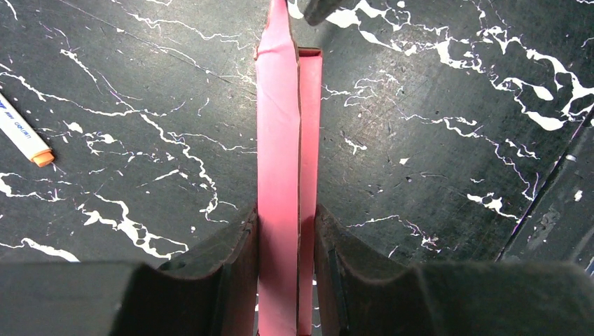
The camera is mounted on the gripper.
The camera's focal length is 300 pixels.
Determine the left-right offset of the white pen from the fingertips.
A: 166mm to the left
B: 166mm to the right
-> A
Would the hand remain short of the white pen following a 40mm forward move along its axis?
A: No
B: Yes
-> B
